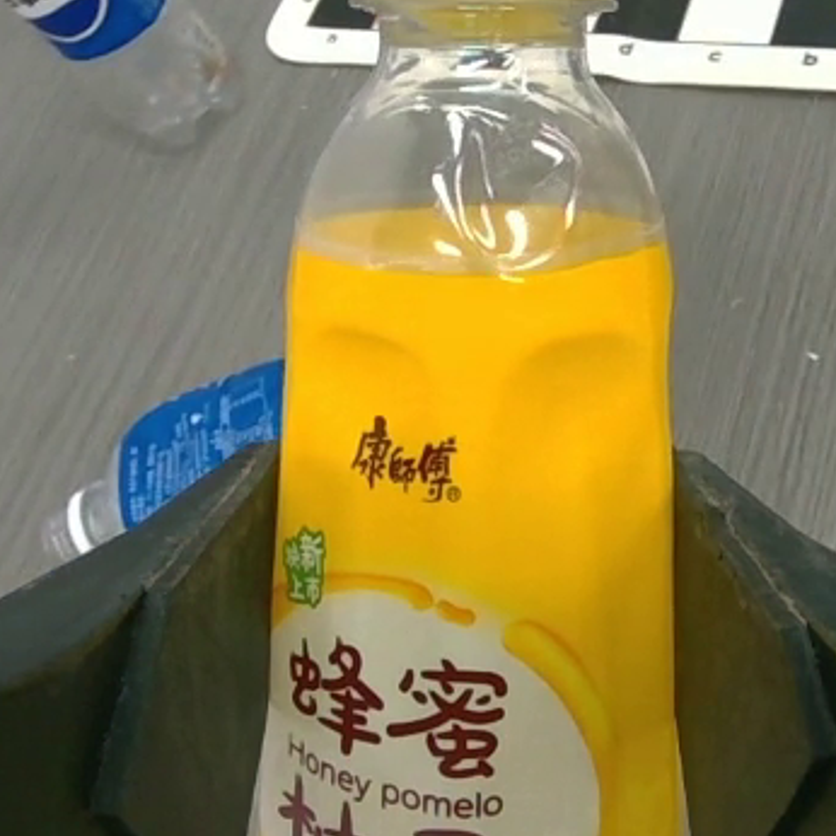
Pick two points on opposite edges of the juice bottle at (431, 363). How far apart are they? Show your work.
True size ≈ 4.4 cm
Edges: (286, 363), (665, 363)
Apparent size = 665 − 286 = 379 px
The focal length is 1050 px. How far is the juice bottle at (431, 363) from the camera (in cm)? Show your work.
Depth = focal length × true size ÷ apparent size = 1050 × 4.4 ÷ 379 = 12.2 cm
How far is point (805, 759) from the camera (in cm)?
7.6
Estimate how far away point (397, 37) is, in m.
0.12
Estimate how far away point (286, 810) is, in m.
0.13
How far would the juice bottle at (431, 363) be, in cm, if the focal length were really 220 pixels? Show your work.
Depth = focal length × true size ÷ apparent size = 220 × 4.4 ÷ 379 = 2.6 cm
